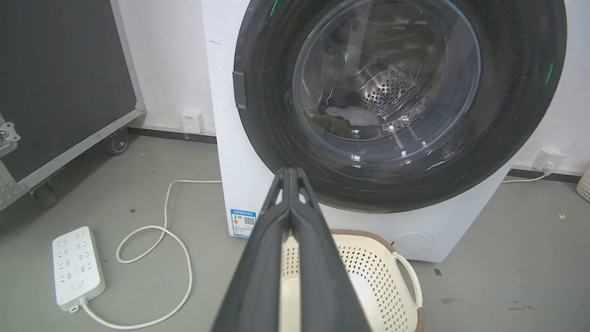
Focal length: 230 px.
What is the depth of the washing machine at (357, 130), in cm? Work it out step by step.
Real span ~ 55.8 cm
Edge pixels: (216, 130), (533, 130)
Apparent span = 533 - 216 = 317 px
Distance from the camera = focal length * real span / apparent span = 230 * 55.8 / 317 = 40.5 cm
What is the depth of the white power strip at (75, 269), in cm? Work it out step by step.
Real span ~ 10.9 cm
Edge pixels: (54, 275), (100, 264)
Apparent span = sqrt((100 - 54)**2 + (275 - 264)**2) = 47 px
Distance from the camera = focal length * real span / apparent span = 230 * 10.9 / 47 = 53.3 cm
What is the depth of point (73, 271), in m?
0.547
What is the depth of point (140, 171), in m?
0.956
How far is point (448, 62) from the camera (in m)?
0.374
